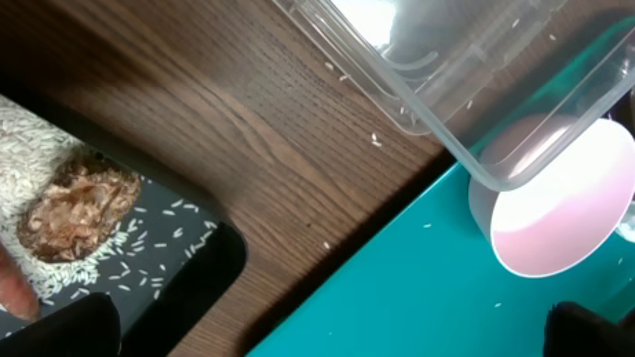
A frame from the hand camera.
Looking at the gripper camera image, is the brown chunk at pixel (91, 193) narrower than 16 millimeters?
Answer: No.
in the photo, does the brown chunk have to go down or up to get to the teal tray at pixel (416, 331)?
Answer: Down.
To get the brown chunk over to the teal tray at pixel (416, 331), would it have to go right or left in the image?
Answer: Right.
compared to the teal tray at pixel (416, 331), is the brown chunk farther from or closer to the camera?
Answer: Closer.
